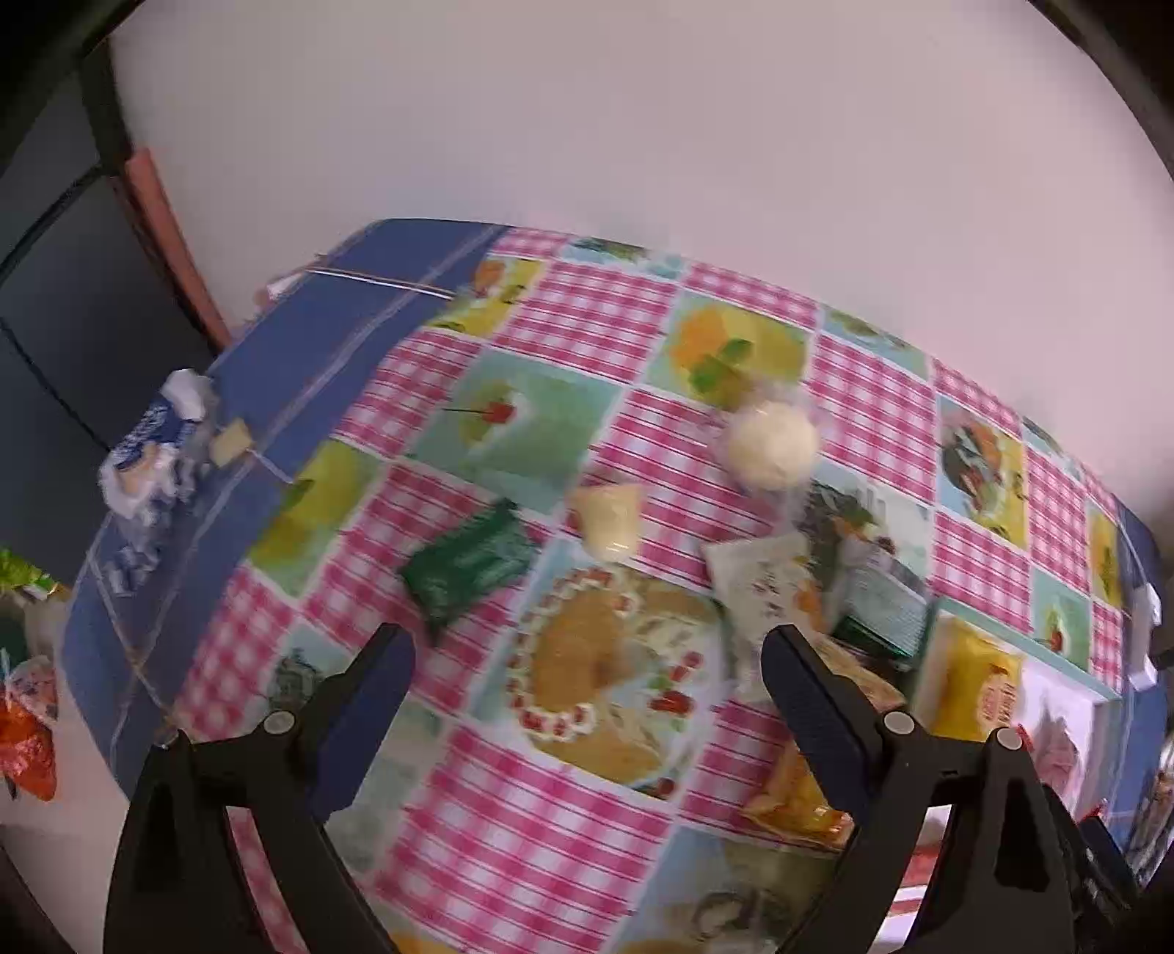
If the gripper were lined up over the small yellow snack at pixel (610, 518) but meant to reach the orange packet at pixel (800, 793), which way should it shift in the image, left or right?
right
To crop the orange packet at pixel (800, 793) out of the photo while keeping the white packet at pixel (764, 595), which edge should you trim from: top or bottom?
bottom
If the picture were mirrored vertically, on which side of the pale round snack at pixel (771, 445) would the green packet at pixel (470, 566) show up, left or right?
left
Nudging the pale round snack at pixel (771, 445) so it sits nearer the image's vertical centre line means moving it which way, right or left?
left
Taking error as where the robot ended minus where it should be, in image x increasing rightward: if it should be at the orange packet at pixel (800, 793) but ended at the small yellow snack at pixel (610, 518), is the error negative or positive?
negative
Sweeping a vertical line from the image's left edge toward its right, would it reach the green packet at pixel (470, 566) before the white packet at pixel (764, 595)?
yes
